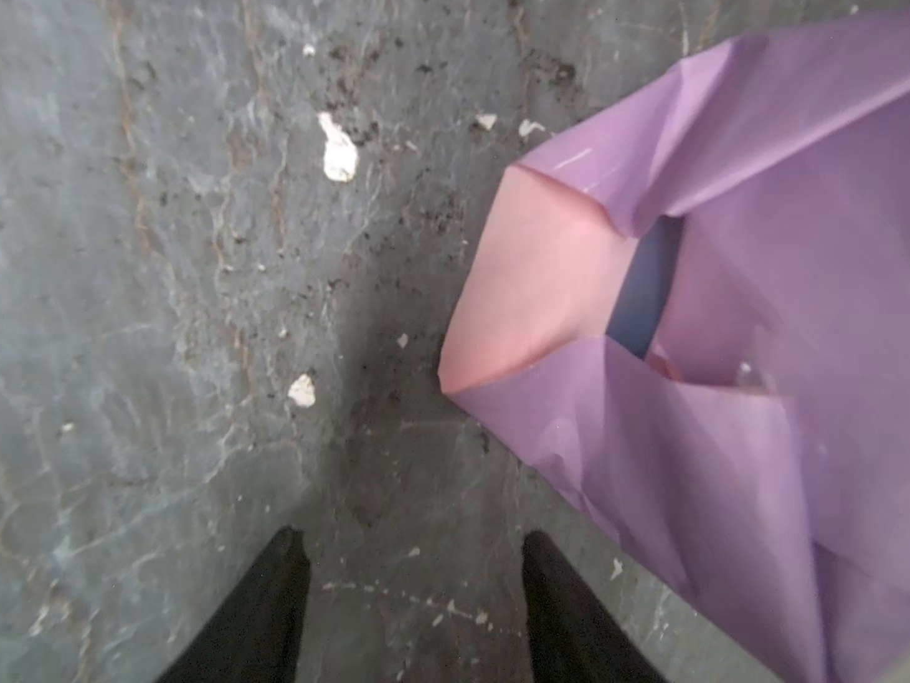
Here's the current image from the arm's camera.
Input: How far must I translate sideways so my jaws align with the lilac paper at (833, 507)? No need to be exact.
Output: right by 3 in
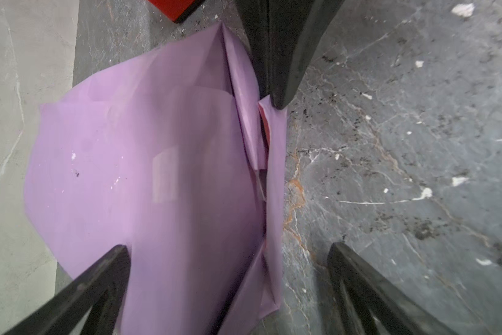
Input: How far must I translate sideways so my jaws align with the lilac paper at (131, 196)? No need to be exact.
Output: left by 2 in
